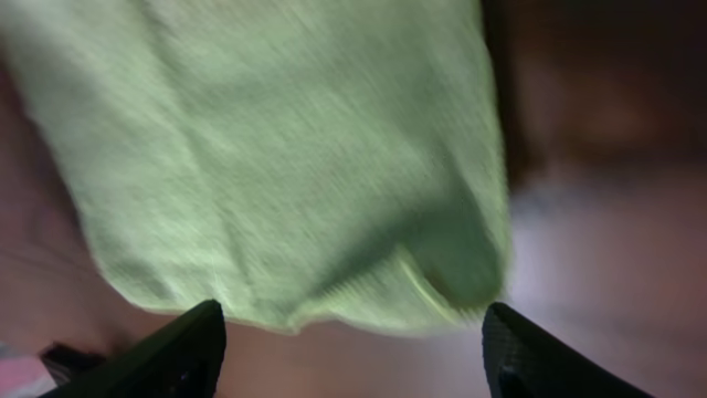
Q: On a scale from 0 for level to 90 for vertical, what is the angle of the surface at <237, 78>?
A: about 1 deg
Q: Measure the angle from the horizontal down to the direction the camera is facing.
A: about 54 deg
